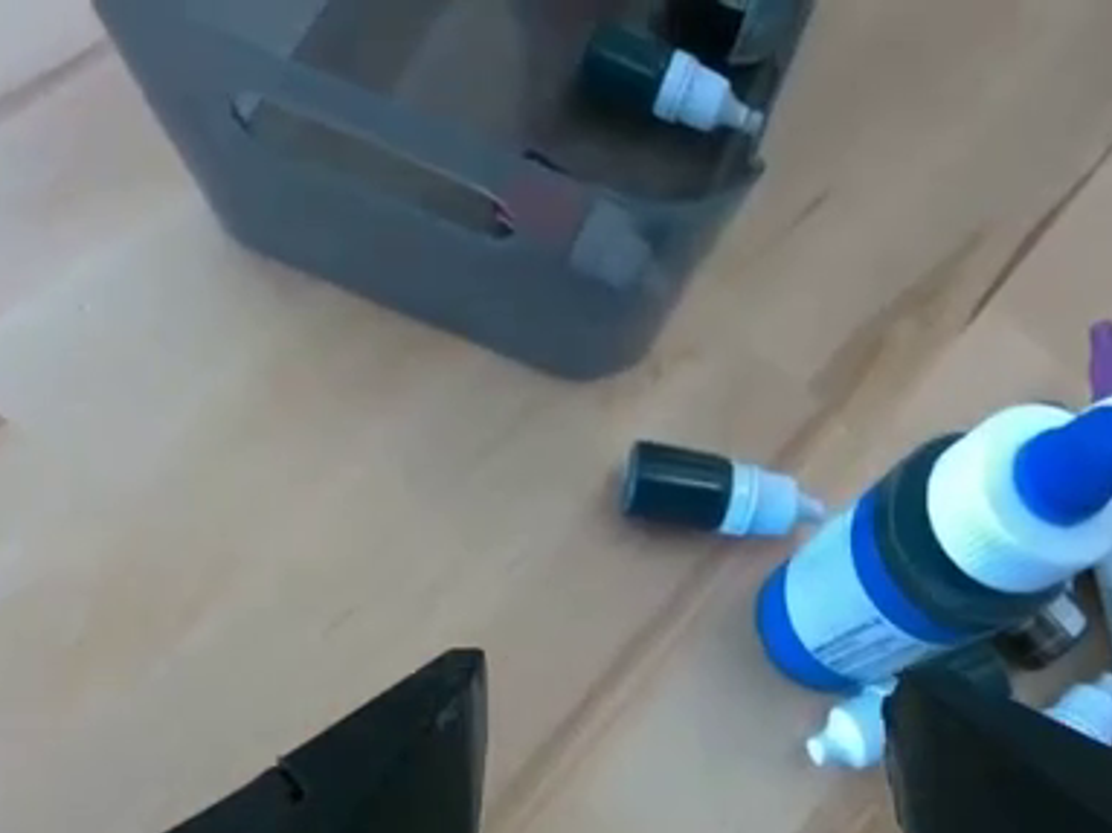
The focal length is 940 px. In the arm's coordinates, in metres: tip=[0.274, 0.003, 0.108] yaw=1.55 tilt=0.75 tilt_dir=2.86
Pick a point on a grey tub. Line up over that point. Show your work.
Grey tub: at (457, 161)
Spot straight below the gripper: (542, 795)
Offset right in the image ≈ -0.031 m
Offset up in the image ≈ 0.104 m
Image right, in the arm's axes = (cos(yaw), sin(yaw)) = (cos(1.55), sin(1.55)) = (0.021, 1.000)
Image up, in the arm's axes = (-sin(yaw), cos(yaw)) = (-1.000, 0.021)
Move = offset right · image right + offset up · image up = -0.031 · (0.021, 1.000) + 0.104 · (-1.000, 0.021) = (-0.105, -0.029) m
New position = tip + move = (0.274, 0.003) + (-0.105, -0.029) = (0.169, -0.026) m
Distance to move = √((-0.105)² + (-0.029)²) = 0.109 m
Already lined up (within 0.02 m)? 0.109 ≥ 0.02, so no
